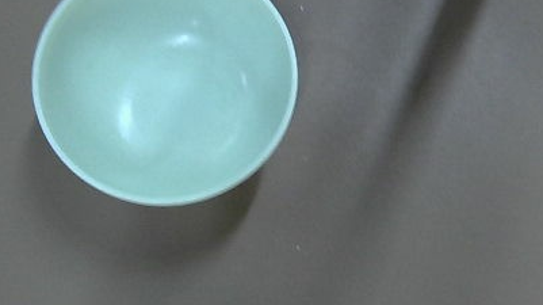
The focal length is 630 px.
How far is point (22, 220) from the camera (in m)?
0.356
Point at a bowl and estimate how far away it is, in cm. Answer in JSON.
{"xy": [165, 64], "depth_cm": 37.6}
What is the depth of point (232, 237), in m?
0.361
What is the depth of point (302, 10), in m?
0.397
